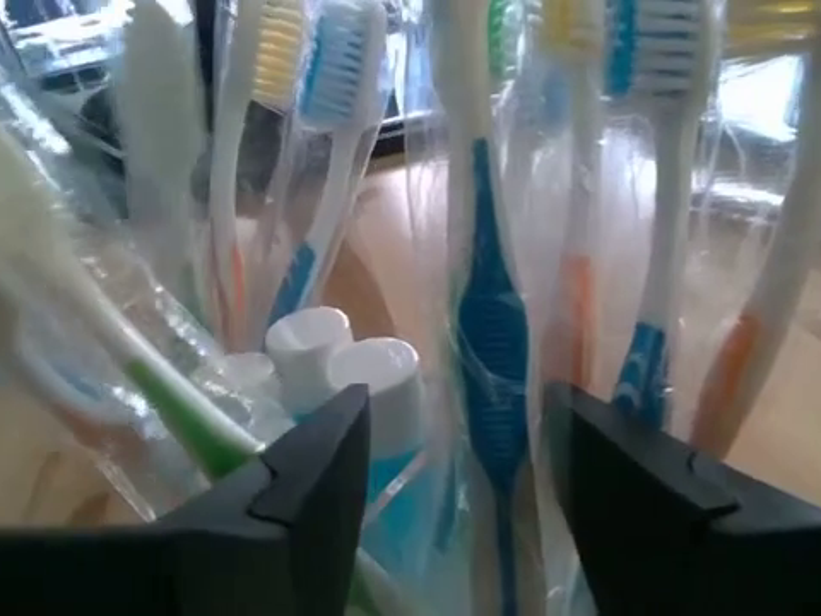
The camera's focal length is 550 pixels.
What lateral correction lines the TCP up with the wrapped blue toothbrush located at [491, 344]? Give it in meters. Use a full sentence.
The horizontal offset in the image from the tool tip to the wrapped blue toothbrush located at [491, 344] is 0.003 metres to the right.

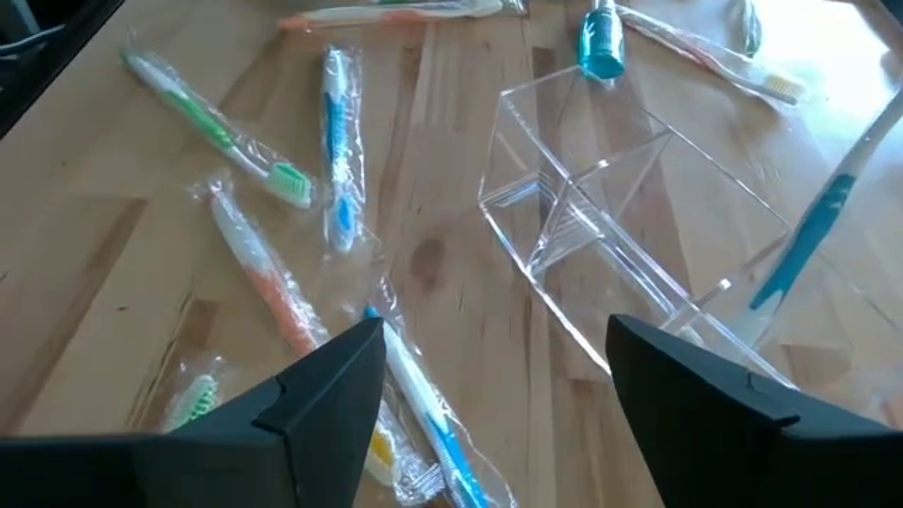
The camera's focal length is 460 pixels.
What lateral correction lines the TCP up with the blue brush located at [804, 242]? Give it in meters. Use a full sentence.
The horizontal offset in the image from the tool tip to the blue brush located at [804, 242] is 0.124 metres to the right.

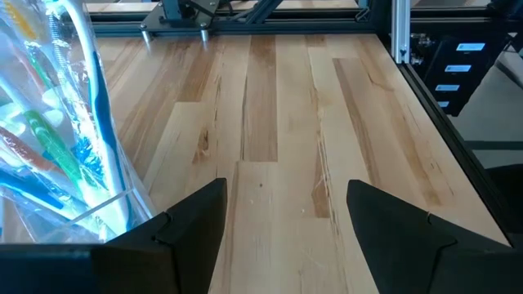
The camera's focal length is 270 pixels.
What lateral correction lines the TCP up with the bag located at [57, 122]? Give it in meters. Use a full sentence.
The horizontal offset in the image from the tool tip to the bag located at [57, 122] is 0.139 metres to the left.

